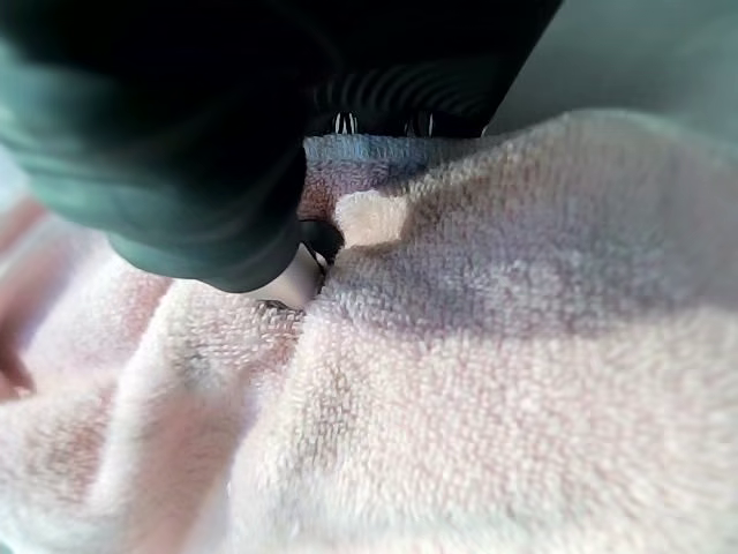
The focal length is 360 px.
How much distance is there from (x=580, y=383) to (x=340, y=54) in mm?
89

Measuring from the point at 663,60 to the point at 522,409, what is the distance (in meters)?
0.11

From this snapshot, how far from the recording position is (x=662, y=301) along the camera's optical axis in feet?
0.28

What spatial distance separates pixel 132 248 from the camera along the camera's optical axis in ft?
0.21

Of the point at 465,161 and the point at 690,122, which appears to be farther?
the point at 690,122

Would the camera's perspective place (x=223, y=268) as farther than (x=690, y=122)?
No

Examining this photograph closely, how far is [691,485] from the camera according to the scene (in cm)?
7.3

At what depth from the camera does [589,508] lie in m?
0.08

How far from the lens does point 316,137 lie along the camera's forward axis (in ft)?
0.30

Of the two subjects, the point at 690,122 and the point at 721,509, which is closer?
the point at 721,509

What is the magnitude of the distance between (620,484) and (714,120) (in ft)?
0.38

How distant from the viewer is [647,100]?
0.11 m

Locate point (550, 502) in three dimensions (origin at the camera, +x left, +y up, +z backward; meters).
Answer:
(-0.044, -0.046, -0.079)

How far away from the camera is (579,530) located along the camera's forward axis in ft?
0.25

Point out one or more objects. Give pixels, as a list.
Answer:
- towel (518, 346)

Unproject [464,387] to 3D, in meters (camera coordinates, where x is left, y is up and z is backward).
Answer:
(-0.026, -0.021, -0.082)

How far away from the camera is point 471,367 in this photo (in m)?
0.08

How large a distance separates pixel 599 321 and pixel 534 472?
0.132 ft
